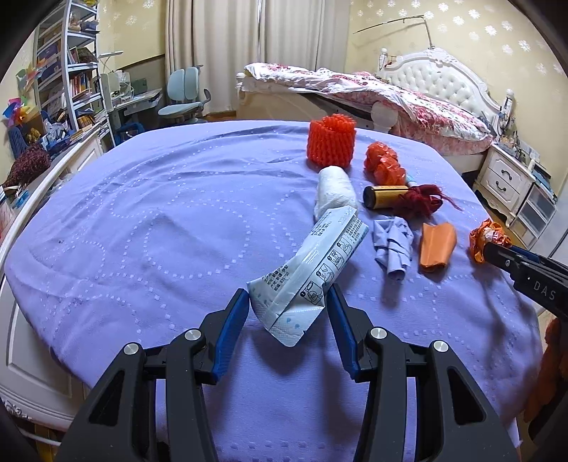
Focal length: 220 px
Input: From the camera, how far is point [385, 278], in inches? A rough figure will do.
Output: 6 inches, roughly.
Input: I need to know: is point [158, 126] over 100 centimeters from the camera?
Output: yes
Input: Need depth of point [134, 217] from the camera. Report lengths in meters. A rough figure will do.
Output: Roughly 0.19 meters.
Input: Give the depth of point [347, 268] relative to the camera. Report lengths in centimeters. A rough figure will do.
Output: That's 16 centimeters.
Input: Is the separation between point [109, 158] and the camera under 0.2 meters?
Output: no
